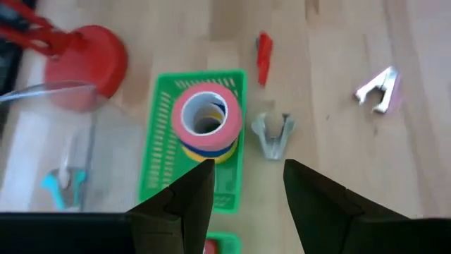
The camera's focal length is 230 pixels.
Q1. Is the tape at (x=208, y=136) small enough across to fit a 12 cm opening?
[a] Yes
[b] No
A1. a

Q2. Quick one: depth of the green basket at (x=166, y=162)?
[a] 28.8 cm
[b] 42.3 cm
A2. a

Q3. Please give distance of the tape at (x=208, y=136) from the green basket at (x=166, y=162).
[a] 5.3 cm
[b] 11.2 cm
[c] 23.7 cm
[d] 50.2 cm
A3. b

